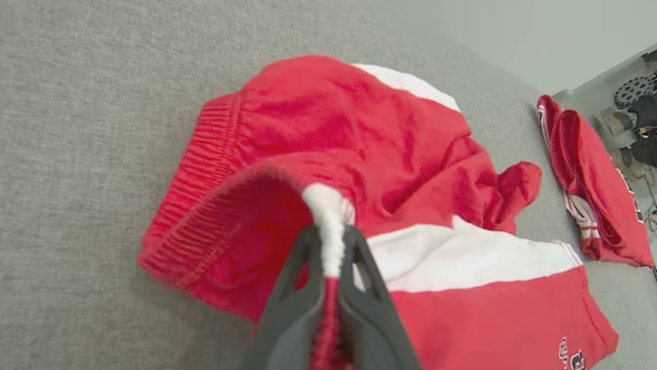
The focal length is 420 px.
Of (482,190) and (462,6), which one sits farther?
(462,6)

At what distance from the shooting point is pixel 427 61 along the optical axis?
389mm

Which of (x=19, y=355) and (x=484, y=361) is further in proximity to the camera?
(x=484, y=361)

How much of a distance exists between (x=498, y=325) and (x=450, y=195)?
3.16 inches

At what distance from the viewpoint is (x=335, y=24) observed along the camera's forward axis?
0.320 meters

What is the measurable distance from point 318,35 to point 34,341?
0.246 meters

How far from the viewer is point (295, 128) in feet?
0.656

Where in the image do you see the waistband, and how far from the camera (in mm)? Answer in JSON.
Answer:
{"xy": [220, 150], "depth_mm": 178}

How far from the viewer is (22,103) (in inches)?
6.22

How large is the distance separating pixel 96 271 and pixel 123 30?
0.119m

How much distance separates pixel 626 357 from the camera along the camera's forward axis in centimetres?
41.1

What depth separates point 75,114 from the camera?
0.168 meters

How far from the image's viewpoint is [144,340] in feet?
0.493

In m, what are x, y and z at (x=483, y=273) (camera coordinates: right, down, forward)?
(0.083, 0.047, 0.222)

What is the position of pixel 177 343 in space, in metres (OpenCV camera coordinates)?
(-0.059, 0.062, 0.157)

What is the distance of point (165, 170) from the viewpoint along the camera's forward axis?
0.597ft

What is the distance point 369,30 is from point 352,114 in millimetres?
160

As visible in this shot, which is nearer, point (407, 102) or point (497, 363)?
point (497, 363)
